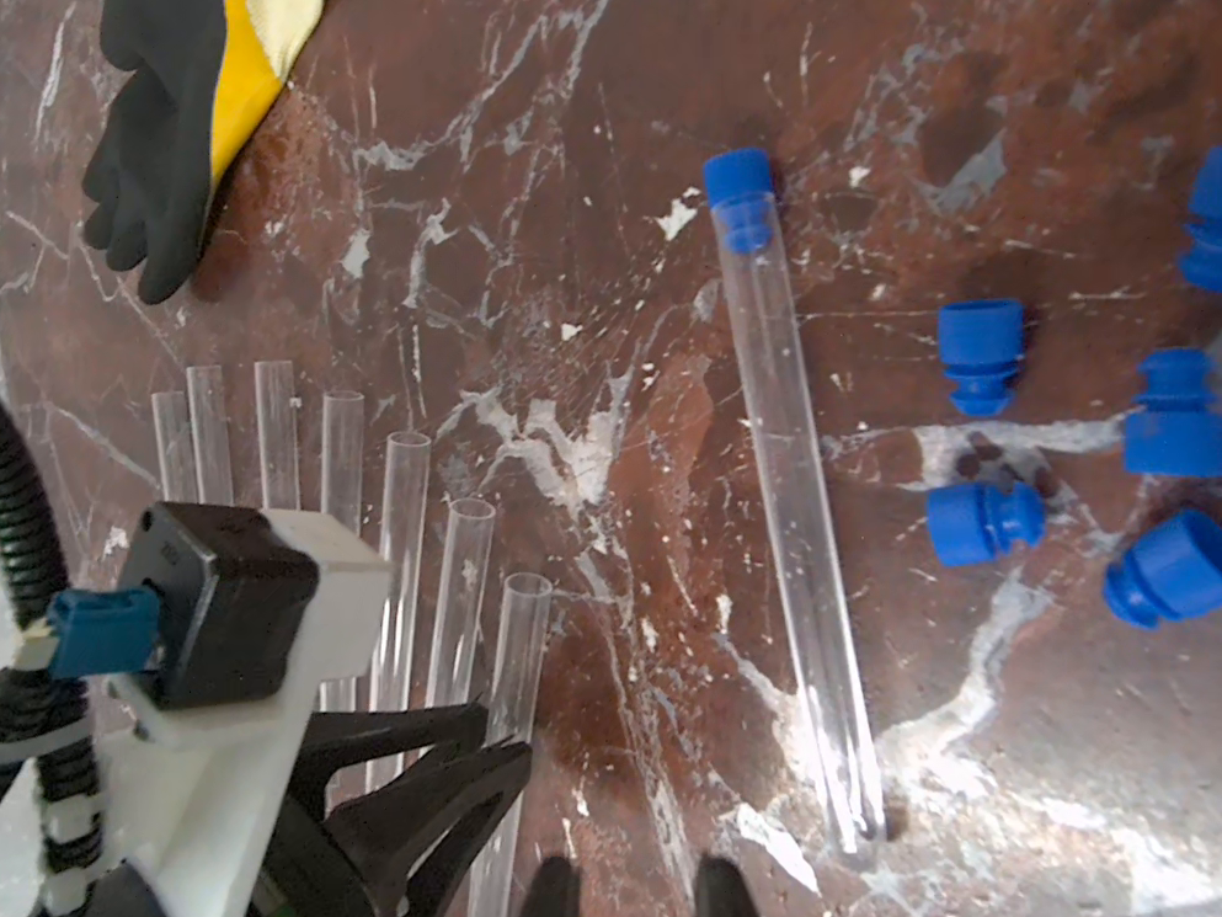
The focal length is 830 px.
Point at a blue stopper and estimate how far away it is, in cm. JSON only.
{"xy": [1179, 575], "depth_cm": 14.2}
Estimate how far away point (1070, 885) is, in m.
0.174
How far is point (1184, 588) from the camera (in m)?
0.142
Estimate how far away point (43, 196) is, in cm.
56.6
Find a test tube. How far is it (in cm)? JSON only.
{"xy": [761, 303], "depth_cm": 20.4}
